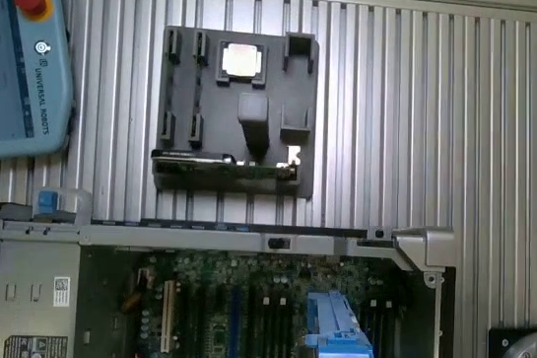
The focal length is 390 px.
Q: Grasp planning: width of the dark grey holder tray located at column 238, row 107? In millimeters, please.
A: 200 millimeters.
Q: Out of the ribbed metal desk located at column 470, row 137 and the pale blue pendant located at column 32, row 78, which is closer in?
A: The pale blue pendant.
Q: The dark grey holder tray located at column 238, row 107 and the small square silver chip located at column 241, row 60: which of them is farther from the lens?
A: The small square silver chip.
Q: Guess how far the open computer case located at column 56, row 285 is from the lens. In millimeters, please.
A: 333 millimeters.
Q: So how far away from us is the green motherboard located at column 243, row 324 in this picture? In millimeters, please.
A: 492 millimeters.
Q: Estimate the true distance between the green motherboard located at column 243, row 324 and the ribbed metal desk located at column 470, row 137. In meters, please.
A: 0.406 meters.
